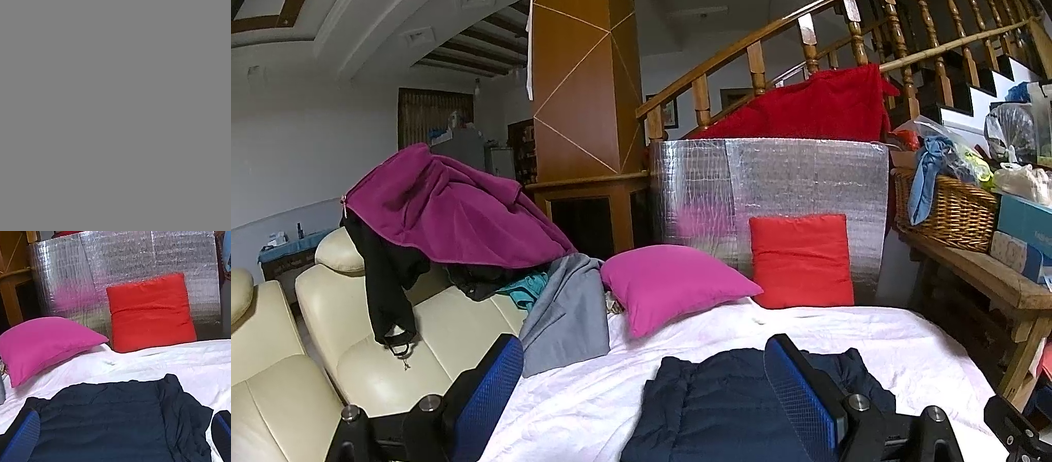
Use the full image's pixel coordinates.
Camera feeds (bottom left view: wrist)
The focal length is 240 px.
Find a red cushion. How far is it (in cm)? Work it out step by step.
Location: (149, 311)
Endpoints: (111, 319), (189, 306)
Apparent size = √((189 - 111)² + (319 - 306)²) = 79 px
Physical size ≈ 39.9 cm
Depth = focal length × physical size / apparent size = 240 × 39.9 / 79 = 121.2 cm
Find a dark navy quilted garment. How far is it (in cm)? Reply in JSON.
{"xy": [119, 431], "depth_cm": 55.7}
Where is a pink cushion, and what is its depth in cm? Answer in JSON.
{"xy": [45, 345], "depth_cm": 86.3}
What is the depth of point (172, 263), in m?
1.203
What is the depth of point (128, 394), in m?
0.682
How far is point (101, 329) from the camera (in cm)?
137.9
